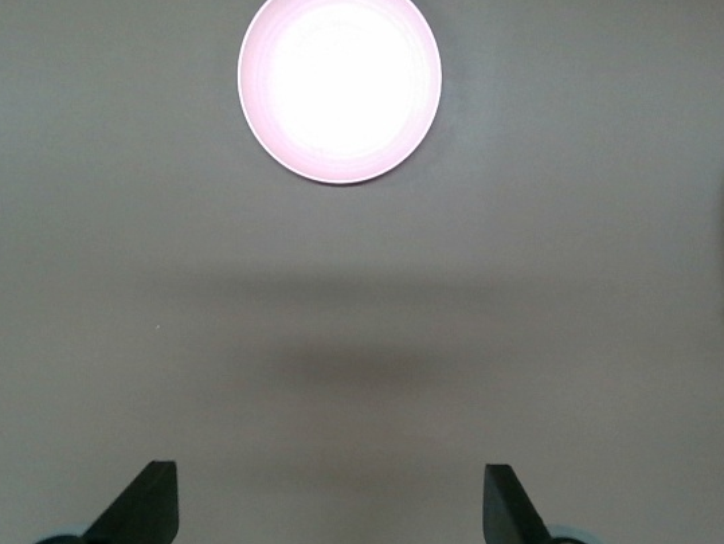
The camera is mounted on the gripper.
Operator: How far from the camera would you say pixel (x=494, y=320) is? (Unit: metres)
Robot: 0.559
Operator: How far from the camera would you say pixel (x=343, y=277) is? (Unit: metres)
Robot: 0.555
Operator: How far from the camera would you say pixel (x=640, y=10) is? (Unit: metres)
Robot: 0.508
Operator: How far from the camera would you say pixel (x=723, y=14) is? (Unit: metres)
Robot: 0.507
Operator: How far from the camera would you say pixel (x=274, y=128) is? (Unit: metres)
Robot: 0.519
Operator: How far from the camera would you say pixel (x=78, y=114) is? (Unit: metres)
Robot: 0.534
